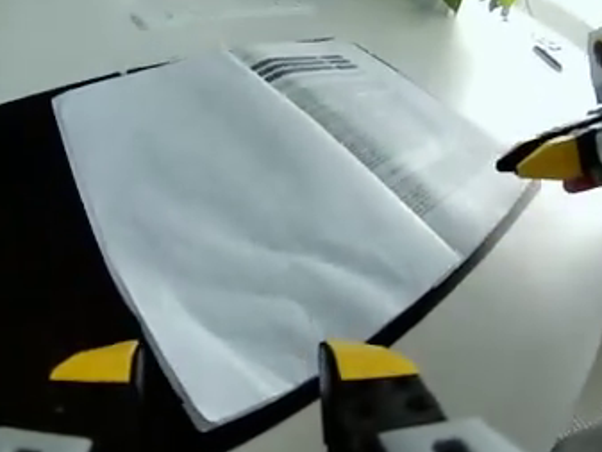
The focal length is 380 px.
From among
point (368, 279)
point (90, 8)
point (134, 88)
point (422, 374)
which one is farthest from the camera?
point (90, 8)

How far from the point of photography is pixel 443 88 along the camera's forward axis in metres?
0.435

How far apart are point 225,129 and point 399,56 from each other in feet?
1.053

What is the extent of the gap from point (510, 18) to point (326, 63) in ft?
3.911

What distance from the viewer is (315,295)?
0.201 meters

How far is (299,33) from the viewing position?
45.4 centimetres

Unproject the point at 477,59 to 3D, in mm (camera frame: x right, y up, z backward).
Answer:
(326, 274, -568)

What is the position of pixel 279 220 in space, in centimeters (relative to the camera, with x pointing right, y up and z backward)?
(-1.3, 0.3, -22.8)

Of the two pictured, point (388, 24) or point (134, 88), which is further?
point (388, 24)

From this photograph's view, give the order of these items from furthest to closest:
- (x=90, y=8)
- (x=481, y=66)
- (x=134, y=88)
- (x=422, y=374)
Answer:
(x=481, y=66), (x=90, y=8), (x=134, y=88), (x=422, y=374)

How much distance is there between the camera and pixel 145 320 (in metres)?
0.171

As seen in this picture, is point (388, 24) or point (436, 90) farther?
point (388, 24)

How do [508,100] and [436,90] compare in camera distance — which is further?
[508,100]

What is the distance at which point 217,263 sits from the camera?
0.202 meters

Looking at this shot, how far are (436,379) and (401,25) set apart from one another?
59.7 cm

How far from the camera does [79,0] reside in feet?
1.416

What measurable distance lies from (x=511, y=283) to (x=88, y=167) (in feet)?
1.025

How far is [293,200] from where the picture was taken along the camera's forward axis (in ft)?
0.787

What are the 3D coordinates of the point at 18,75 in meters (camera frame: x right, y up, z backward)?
(-0.279, 0.145, -0.276)

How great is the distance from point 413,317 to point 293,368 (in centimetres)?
7.9

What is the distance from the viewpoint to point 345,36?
1.571 feet

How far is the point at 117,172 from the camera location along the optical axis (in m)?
0.227

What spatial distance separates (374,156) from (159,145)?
6.34 inches
